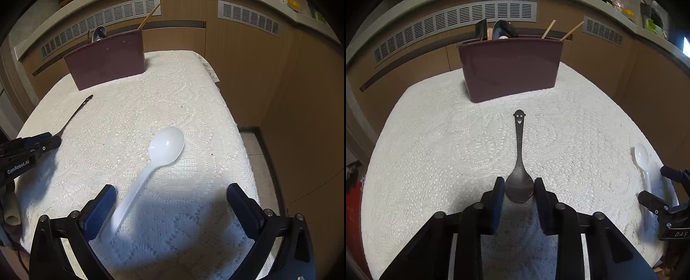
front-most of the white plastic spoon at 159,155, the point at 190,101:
the white plastic spoon at 159,155
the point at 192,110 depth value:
176 millimetres
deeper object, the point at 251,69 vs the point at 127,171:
the point at 251,69
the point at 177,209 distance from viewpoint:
103 millimetres
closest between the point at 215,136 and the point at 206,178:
the point at 206,178
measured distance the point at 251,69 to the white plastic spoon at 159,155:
573 millimetres
